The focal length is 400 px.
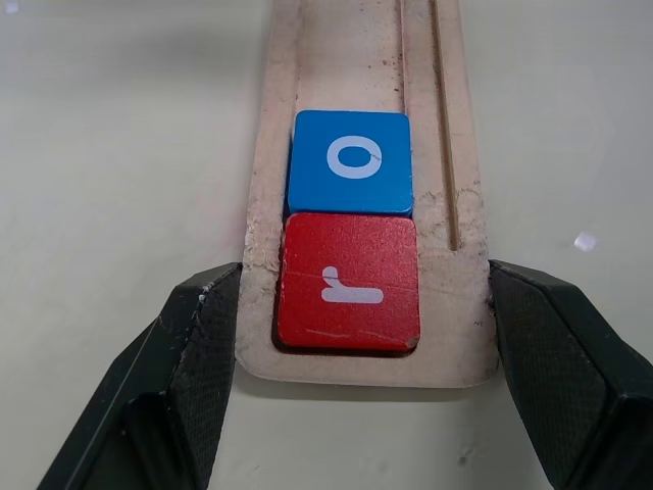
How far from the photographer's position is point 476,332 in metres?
0.093

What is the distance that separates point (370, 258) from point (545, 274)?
0.038 m

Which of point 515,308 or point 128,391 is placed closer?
point 128,391

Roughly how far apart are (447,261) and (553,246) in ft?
0.104

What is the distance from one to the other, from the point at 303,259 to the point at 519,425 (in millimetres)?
62

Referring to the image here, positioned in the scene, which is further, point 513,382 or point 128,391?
point 513,382

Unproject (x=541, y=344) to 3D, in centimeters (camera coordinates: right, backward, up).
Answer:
(4.1, -7.5, -1.9)

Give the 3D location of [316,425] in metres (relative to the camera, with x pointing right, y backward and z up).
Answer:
(-0.002, -0.090, -0.040)

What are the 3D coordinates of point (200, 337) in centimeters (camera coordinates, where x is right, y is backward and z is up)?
(-2.3, -7.2, -1.6)

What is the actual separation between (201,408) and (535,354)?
0.063m

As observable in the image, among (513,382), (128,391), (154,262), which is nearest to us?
(128,391)

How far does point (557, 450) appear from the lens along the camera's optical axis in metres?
0.071

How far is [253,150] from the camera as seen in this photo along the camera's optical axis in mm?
120

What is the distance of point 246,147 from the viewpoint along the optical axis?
12.1 cm

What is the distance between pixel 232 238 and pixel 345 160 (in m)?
0.037

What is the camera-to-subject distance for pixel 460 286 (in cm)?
9.6

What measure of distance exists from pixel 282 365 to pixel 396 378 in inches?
1.02

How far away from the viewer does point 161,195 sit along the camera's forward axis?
116 millimetres

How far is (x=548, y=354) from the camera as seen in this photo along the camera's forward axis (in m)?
0.073

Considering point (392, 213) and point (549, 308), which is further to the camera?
point (392, 213)

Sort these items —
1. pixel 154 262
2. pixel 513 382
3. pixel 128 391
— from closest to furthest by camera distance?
pixel 128 391 < pixel 513 382 < pixel 154 262

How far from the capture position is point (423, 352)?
91 millimetres

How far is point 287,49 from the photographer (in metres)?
0.129
